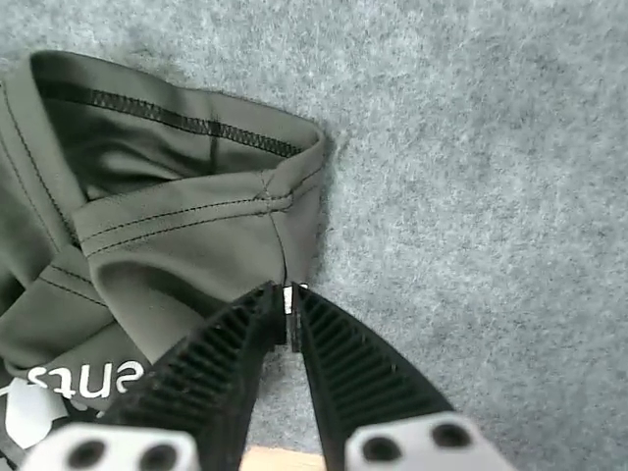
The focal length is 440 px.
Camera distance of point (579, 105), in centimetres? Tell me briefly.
18 centimeters.
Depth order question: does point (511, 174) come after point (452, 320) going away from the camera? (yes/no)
No
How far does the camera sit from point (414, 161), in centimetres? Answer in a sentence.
It's roughly 19 centimeters from the lens.
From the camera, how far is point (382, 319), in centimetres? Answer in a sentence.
I'd say 23 centimeters.
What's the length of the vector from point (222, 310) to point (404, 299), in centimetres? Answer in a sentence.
It's about 13 centimeters.
